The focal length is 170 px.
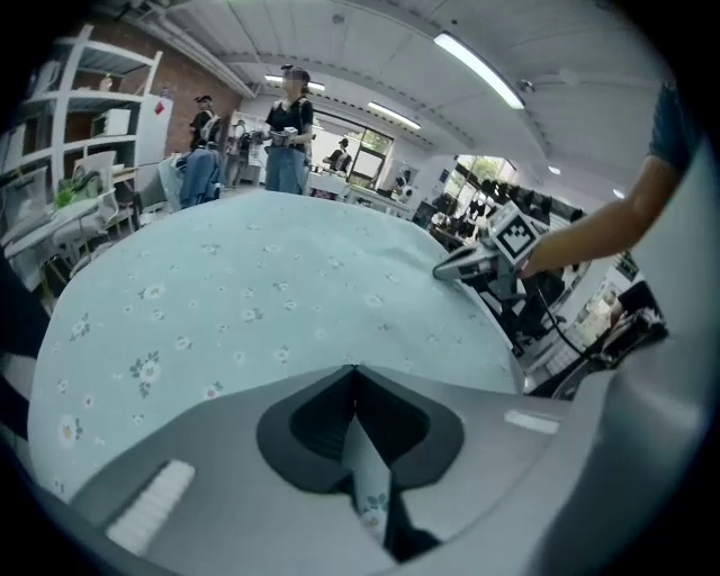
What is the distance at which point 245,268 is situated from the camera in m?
0.167

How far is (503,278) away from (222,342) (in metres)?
0.383

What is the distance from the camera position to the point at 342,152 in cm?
285.1

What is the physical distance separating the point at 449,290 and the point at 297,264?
250mm

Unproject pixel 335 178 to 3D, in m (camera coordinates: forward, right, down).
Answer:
(2.513, -0.301, -1.751)

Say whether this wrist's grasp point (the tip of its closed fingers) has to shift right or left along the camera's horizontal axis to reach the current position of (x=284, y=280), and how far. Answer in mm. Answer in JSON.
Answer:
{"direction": "left", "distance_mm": 82}

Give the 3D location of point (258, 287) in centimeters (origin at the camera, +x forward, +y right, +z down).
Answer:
(15.6, -9.5, 0.3)

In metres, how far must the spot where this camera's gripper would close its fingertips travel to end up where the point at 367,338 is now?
0.032

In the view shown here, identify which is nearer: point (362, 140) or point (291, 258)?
point (291, 258)

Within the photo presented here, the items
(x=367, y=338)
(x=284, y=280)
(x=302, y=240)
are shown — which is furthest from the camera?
(x=302, y=240)

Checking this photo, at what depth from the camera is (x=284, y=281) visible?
17.2cm

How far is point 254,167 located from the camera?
3604 millimetres

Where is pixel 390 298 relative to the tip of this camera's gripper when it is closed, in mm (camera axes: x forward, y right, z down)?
(71, 32, -38)

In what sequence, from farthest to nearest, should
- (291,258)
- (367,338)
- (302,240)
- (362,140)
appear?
1. (362,140)
2. (302,240)
3. (291,258)
4. (367,338)

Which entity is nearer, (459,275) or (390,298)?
(390,298)

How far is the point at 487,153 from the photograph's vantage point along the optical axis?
8.541 ft

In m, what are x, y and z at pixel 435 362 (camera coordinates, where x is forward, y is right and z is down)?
(0.142, 0.077, 0.074)

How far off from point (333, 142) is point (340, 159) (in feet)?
6.925

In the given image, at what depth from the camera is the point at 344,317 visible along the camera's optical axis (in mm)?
147

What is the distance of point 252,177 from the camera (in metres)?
3.740

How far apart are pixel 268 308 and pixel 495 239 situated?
31.2cm

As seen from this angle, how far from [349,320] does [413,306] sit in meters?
0.080

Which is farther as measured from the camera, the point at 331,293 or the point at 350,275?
the point at 350,275

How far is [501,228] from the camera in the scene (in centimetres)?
19.9

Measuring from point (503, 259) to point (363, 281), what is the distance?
0.754 ft

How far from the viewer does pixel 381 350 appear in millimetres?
138
